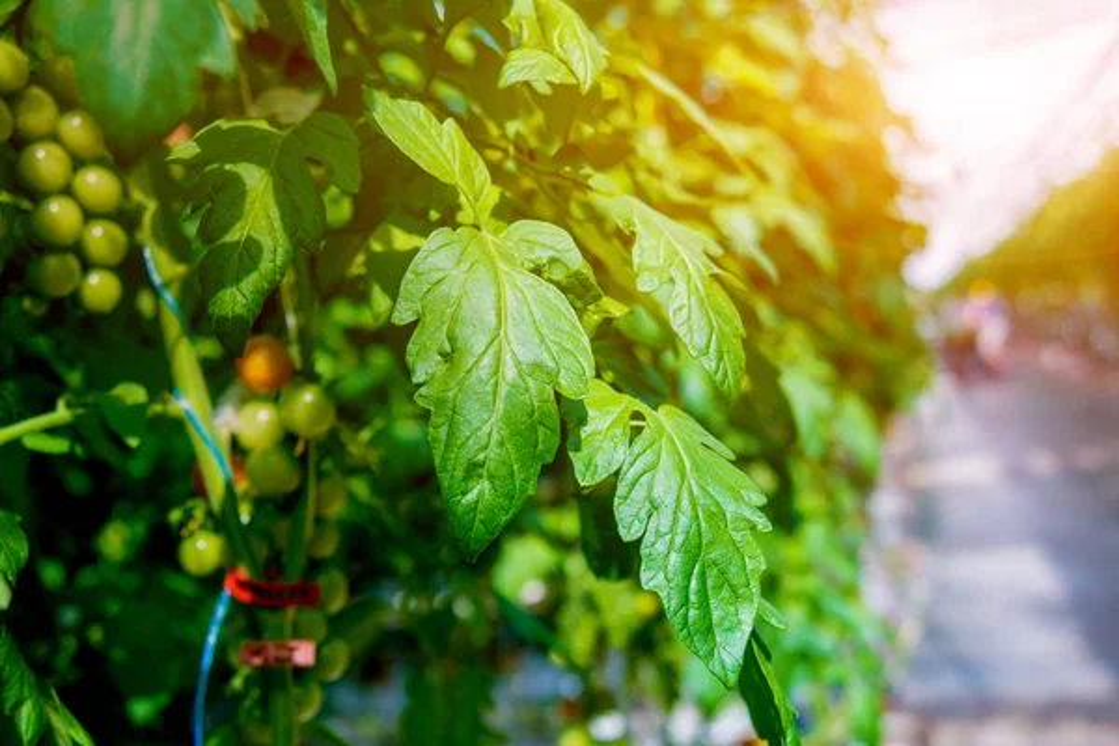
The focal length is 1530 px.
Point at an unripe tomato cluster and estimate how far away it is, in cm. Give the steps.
Pixel: (265, 493)
Endpoints: (265, 336), (303, 720)
Apparent size = √((303 - 265)² + (720 - 336)²) = 386 px
Physical size ≈ 17.7 cm
Depth = focal length × physical size / apparent size = 1530 × 17.7 / 386 = 70.2 cm
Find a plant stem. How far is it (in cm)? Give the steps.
Pixel: (202, 409)
Endpoints: (153, 248), (254, 577)
Apparent size = √((254 - 153)² + (577 - 248)²) = 344 px
Physical size ≈ 15.8 cm
Depth = focal length × physical size / apparent size = 1530 × 15.8 / 344 = 70.3 cm
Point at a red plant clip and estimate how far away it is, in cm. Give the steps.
Pixel: (271, 590)
Endpoints: (226, 584), (317, 597)
Apparent size = √((317 - 226)² + (597 - 584)²) = 92 px
Physical size ≈ 4.1 cm
Depth = focal length × physical size / apparent size = 1530 × 4.1 / 92 = 68.2 cm
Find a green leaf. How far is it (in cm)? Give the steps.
Pixel: (489, 373)
Endpoints: (478, 232), (497, 534)
Apparent size = √((497 - 478)² + (534 - 232)²) = 303 px
Physical size ≈ 11.3 cm
Depth = focal length × physical size / apparent size = 1530 × 11.3 / 303 = 57.1 cm
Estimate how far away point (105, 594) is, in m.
0.89
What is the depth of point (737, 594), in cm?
58.7
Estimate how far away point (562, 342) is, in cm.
58.2
